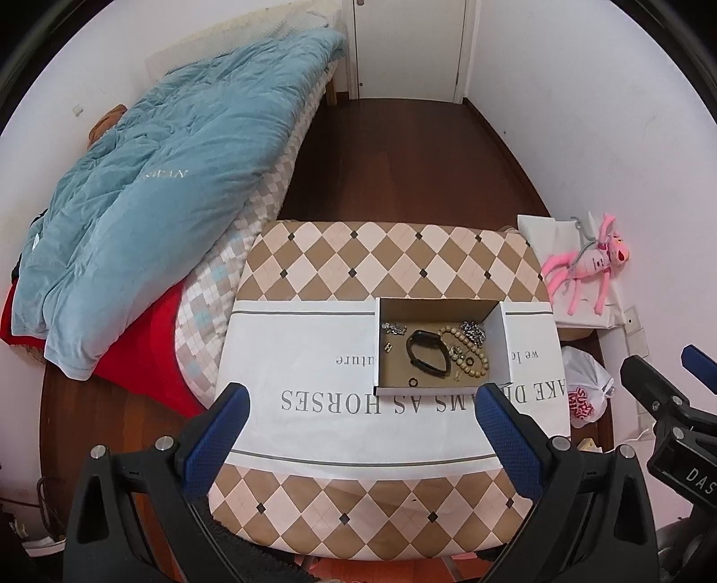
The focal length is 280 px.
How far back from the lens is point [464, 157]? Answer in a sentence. Point [464, 157] sits about 134.7cm away.
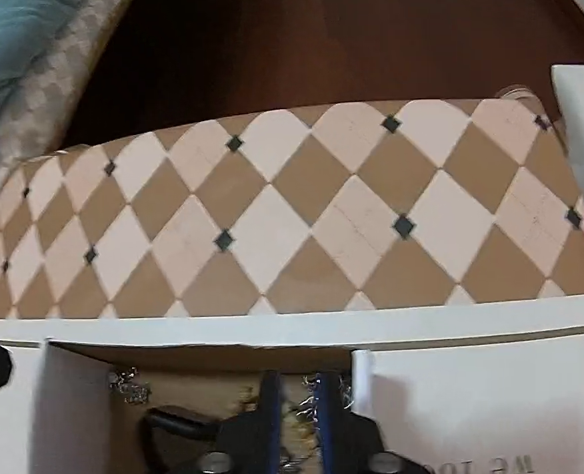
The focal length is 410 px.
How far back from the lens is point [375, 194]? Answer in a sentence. Point [375, 194] sits about 26.9cm away.
